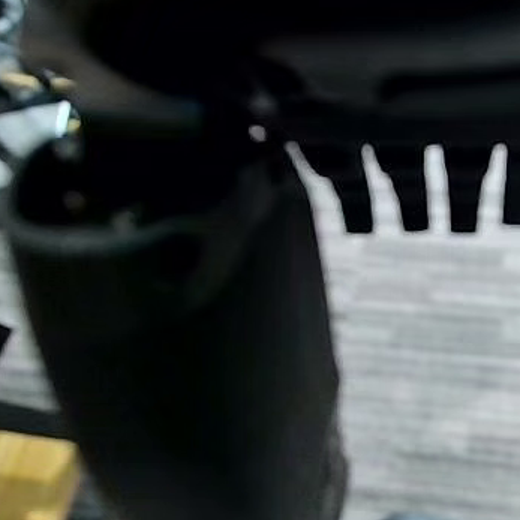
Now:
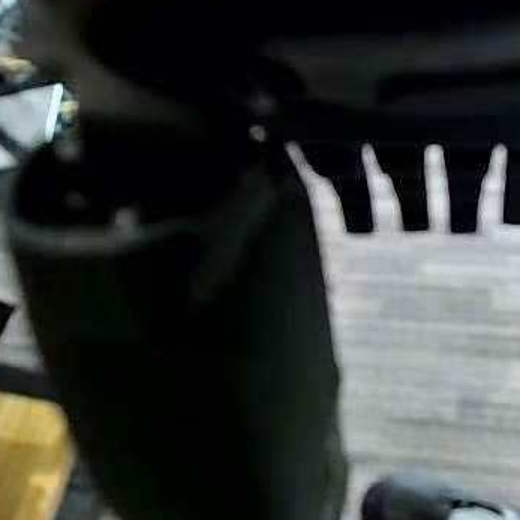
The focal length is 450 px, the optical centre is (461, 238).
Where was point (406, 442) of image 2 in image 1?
[415, 478]
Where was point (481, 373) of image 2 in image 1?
[492, 407]
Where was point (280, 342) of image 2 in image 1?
on the gripper
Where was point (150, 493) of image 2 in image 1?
on the gripper
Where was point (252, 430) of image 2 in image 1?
on the gripper
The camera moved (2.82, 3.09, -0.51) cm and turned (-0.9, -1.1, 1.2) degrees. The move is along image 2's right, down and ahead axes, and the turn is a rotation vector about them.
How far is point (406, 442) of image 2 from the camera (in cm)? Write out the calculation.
In image 1: (415, 478)
Lens distortion: small
With the camera's turn undone = (415, 478) rotated by (0.9, 1.1, -1.2) degrees = (429, 469)
Shift in y = 469 - 442 = 27 px
Pixels from centre = 469 - 238 = 231 px
Depth = (focal length × move down - pixels from centre × move ahead) / shift = (450 × 3.09 - 231 × (-0.51)) / 27 = (1390.5 - (-117.81)) / 27 = 1508.31 / 27 = 55.9 cm
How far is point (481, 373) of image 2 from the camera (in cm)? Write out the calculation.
In image 1: (492, 407)
Lens distortion: small
With the camera's turn undone = (492, 407) rotated by (0.9, 1.1, -1.2) degrees = (504, 398)
Shift in y = 398 - 373 = 25 px
Pixels from centre = 398 - 238 = 160 px
Depth = (focal length × move down - pixels from centre × move ahead) / shift = (450 × 3.09 - 160 × (-0.51)) / 25 = (1390.5 - (-81.6)) / 25 = 1472.1 / 25 = 58.9 cm
